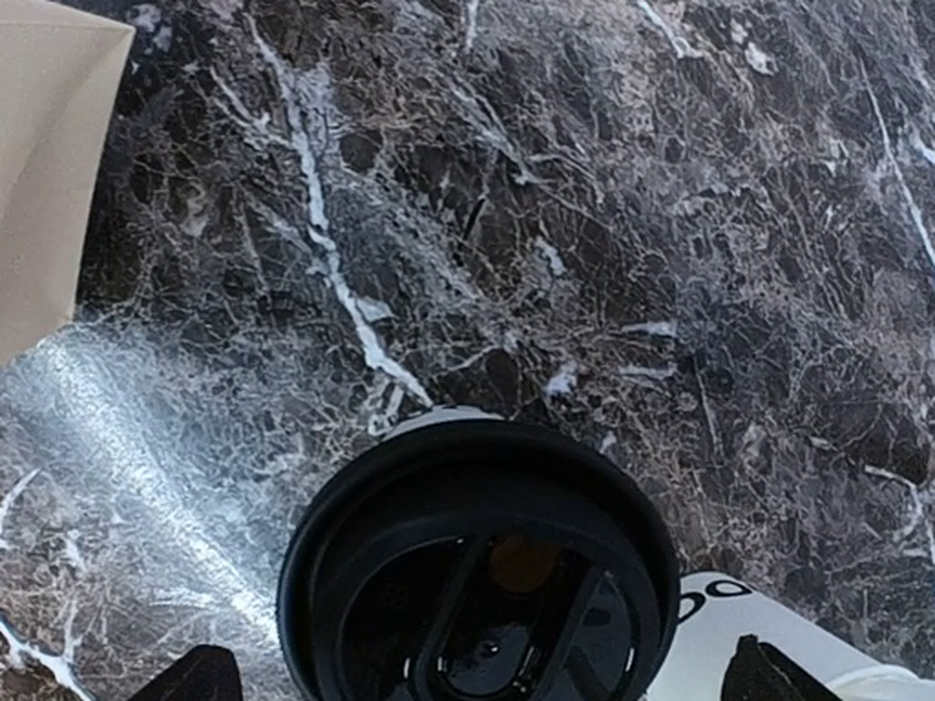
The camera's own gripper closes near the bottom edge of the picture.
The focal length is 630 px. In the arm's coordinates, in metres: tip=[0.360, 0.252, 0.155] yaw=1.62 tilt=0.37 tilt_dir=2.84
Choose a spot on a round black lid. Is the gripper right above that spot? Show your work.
Round black lid: at (479, 596)
Going straight down, the gripper lands at: (468, 627)
Error right in the image ≈ 0.002 m
Error up in the image ≈ 0.007 m
Image right, in the arm's axes = (cos(yaw), sin(yaw)) = (cos(1.62), sin(1.62)) = (-0.049, 0.999)
Image up, in the arm's axes = (-sin(yaw), cos(yaw)) = (-0.999, -0.049)
Move = error right * image right + error up * image up = 0.002 * (-0.049, 0.999) + 0.007 * (-0.999, -0.049) = (-0.007, 0.002) m
New position = tip + move = (0.360, 0.252) + (-0.007, 0.002) = (0.353, 0.254) m
Distance to move = sqrt((-0.007)^2 + 0.002^2) = 0.007 m
Lined up (within 0.02 m)? 0.007 < 0.02, so yes
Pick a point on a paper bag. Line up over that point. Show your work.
Paper bag: at (15, 72)
Going straight down, the gripper lands at: (468, 627)
Error right in the image ≈ -0.110 m
Error up in the image ≈ 0.124 m
Image right, in the arm's axes = (cos(yaw), sin(yaw)) = (cos(1.62), sin(1.62)) = (-0.049, 0.999)
Image up, in the arm's axes = (-sin(yaw), cos(yaw)) = (-0.999, -0.049)
Move = error right * image right + error up * image up = -0.110 * (-0.049, 0.999) + 0.124 * (-0.999, -0.049) = (-0.118, -0.116) m
New position = tip + move = (0.360, 0.252) + (-0.118, -0.116) = (0.242, 0.136) m
Distance to move = sqrt((-0.118)^2 + (-0.116)^2) = 0.165 m
Lined up before moving (within 0.02 m)? 0.165 >= 0.02, so no
